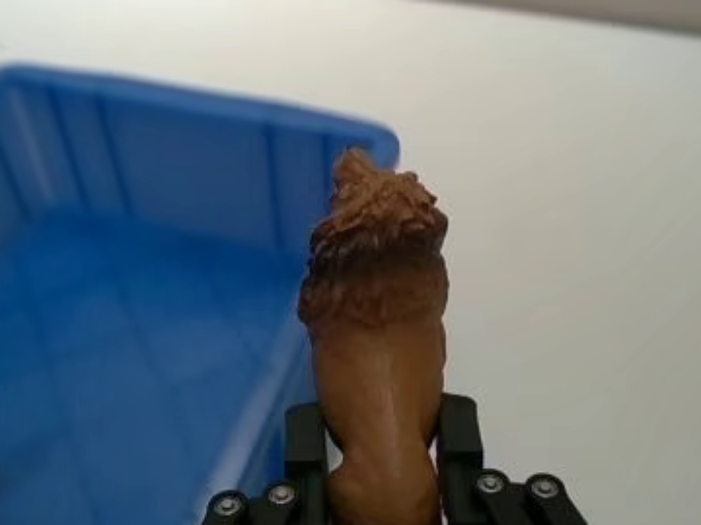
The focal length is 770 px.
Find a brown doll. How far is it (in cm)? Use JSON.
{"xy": [376, 279], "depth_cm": 16.7}
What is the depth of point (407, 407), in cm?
15.9
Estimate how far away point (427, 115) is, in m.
0.422
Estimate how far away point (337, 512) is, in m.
0.153
